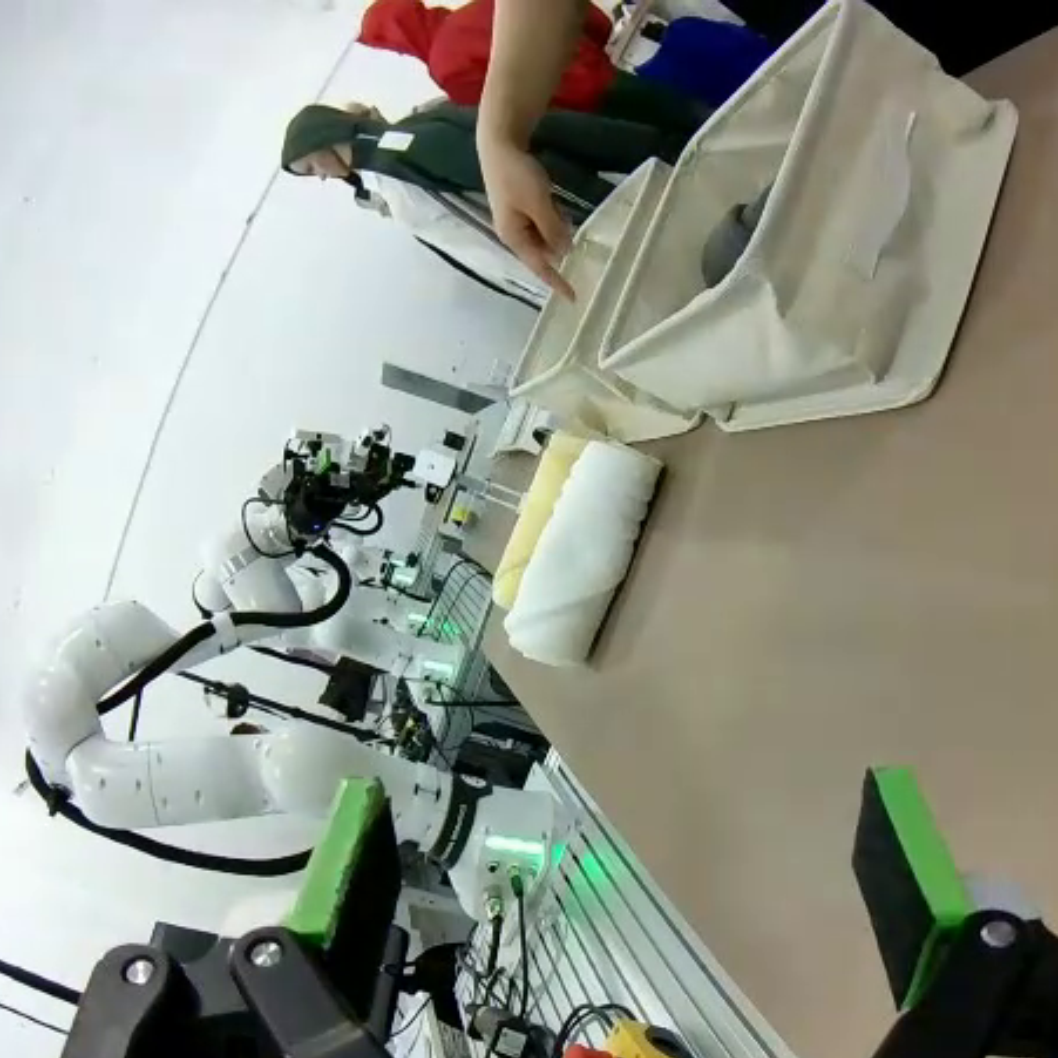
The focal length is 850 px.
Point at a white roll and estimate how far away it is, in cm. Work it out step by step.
Pixel: (580, 561)
Edges: (534, 660), (630, 451)
Apparent size = sqrt((630 - 534)**2 + (660 - 451)**2) = 230 px
True size ~ 20.7 cm
Distance = focal length * true size / apparent size = 850 * 20.7 / 230 = 76.5 cm
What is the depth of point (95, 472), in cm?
388.8
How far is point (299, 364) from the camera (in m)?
4.260
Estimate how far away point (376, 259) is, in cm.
437.0
